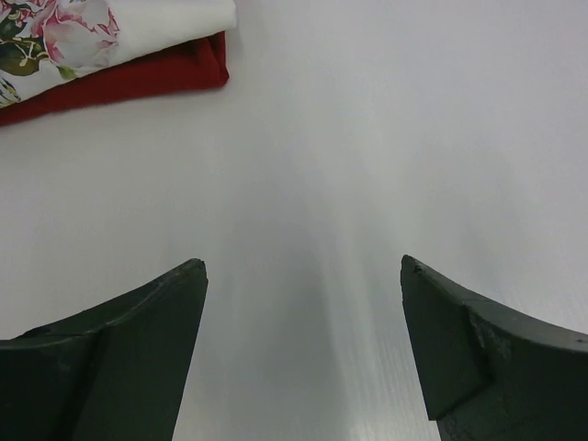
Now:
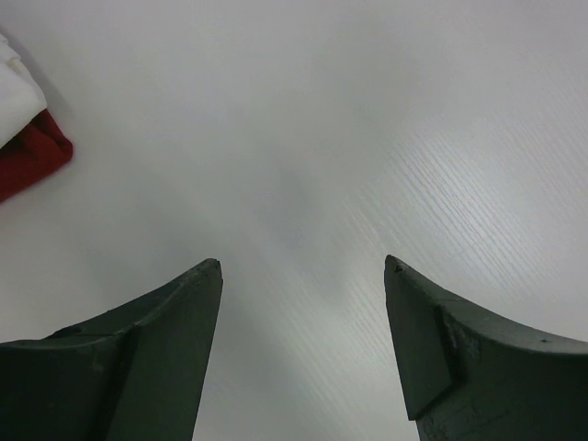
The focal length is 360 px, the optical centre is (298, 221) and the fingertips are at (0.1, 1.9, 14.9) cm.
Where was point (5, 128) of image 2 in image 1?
[187, 27]
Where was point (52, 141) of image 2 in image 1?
[217, 64]
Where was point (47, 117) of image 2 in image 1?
[222, 42]
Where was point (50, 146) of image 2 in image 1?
[213, 67]
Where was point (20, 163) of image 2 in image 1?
[183, 66]
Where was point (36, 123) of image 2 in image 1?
[212, 41]
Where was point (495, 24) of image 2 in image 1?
out of view
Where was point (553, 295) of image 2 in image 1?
out of view
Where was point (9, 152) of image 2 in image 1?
[181, 54]
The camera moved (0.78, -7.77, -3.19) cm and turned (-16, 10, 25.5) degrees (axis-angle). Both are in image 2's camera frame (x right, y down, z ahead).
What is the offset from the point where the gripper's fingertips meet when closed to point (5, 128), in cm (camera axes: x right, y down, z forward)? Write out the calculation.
Same point in image 1: (187, 27)
Lens distortion: small
Without the rotation = (187, 27) rotated by (16, -10, -25.5) degrees = (-45, -45)
Shift in y = -45 - 128 = -173 px
Pixels from centre = -45 - 221 = -266 px
Depth = (focal length * move down - pixels from centre * move ahead) / shift = (360 * (-7.77) - (-266) * (-3.19)) / (-173) = (-2797.2 - 848.54) / (-173) = -3645.74 / (-173) = 21.1 cm
Right of the camera ≈ -17.5 cm
Down from the camera ≈ -5.5 cm
From the fingertips = (right, down, depth) - fingertips = (-17.5, -5.5, 21.1) - (0.1, 1.9, 14.9) = (-17.6, -7.4, 6.2) cm
If I closed now, would that point be between the fingertips? no
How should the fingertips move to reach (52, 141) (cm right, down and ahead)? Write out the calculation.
Same point in image 1: (217, 64)
Lens distortion: small
Without the rotation = (217, 64) rotated by (16, -10, -25.5) degrees = (25, -8)
Shift in y = -8 - 141 = -149 px
Pixels from centre = -8 - 221 = -229 px
Depth = (focal length * move down - pixels from centre * move ahead) / shift = (360 * (-7.77) - (-229) * (-3.19)) / (-149) = (-2797.2 - 730.51) / (-149) = -3527.71 / (-149) = 23.7 cm
Right of the camera ≈ -16.4 cm
Down from the camera ≈ -5.3 cm
From the fingertips = (right, down, depth) - fingertips = (-16.4, -5.3, 23.7) - (0.1, 1.9, 14.9) = (-16.5, -7.2, 8.8) cm
If I closed now, would that point be between the fingertips? no
